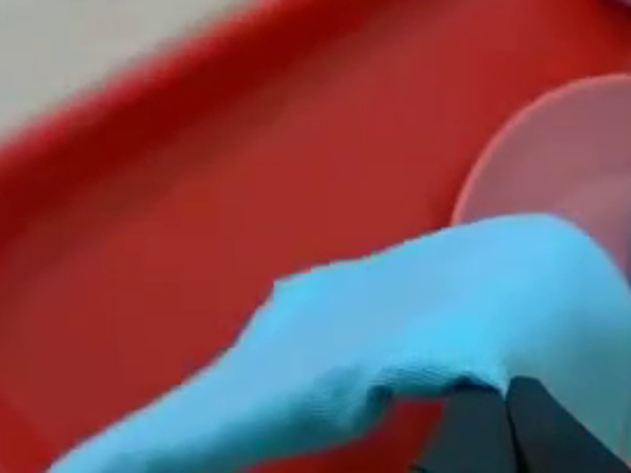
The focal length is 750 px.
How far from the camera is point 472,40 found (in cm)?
36.7

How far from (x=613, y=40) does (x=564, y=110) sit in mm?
66

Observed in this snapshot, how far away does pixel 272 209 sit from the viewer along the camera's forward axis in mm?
315

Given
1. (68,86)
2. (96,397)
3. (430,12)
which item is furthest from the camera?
(430,12)

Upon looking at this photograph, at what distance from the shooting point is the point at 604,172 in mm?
348

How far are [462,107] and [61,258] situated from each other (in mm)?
185

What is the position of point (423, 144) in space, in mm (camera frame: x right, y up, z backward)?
(50, 41, -341)

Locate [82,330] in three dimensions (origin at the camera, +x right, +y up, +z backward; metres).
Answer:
(-0.081, -0.034, -0.283)

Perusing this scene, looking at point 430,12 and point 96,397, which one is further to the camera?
point 430,12

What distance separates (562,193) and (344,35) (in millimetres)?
123

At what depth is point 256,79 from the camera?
1.082ft

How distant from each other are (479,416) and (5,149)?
0.795ft

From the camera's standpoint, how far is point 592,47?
38.1cm

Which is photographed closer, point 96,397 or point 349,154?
point 96,397

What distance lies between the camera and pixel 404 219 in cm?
32.6

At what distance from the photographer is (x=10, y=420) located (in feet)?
0.866

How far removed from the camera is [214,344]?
29.0 cm

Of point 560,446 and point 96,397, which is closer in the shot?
point 560,446

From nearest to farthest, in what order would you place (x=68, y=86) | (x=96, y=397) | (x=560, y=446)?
(x=560, y=446) < (x=96, y=397) < (x=68, y=86)

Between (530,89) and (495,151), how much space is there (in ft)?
0.191

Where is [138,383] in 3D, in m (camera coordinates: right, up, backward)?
(-0.062, -0.053, -0.280)

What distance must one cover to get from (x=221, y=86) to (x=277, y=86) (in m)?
0.025

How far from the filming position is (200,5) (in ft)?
1.130
